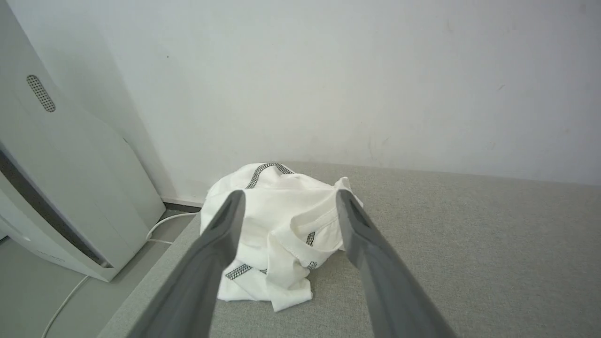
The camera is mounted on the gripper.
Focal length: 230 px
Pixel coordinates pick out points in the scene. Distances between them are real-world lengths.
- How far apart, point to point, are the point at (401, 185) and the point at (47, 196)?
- 0.83 metres
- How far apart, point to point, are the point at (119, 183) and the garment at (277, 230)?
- 0.79 metres
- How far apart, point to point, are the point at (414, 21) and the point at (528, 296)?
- 0.46 metres
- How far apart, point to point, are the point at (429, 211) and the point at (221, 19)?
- 0.58 metres
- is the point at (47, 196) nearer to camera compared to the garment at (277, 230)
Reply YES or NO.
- NO
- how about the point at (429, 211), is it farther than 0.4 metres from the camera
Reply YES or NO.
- NO
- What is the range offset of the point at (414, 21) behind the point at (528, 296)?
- 0.20 metres
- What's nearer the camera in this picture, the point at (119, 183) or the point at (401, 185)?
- The point at (401, 185)
